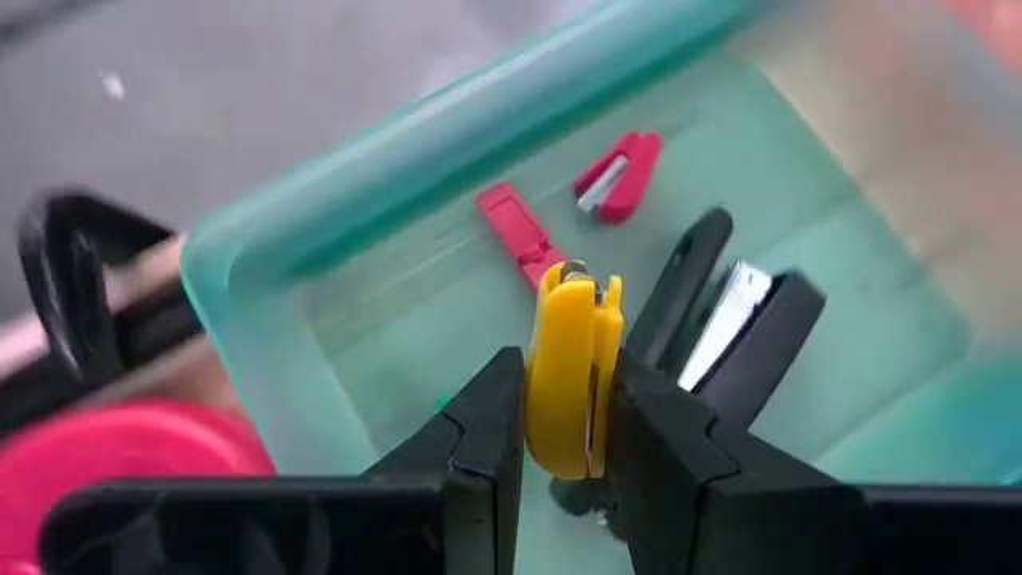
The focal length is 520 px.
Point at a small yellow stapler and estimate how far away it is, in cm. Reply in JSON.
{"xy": [574, 371], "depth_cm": 9.2}
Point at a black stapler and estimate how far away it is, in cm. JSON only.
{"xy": [727, 312], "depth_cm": 18.8}
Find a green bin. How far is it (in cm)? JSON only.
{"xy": [264, 304], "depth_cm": 19.1}
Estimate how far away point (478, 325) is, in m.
0.22
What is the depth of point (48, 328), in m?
0.19
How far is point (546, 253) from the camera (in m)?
0.21
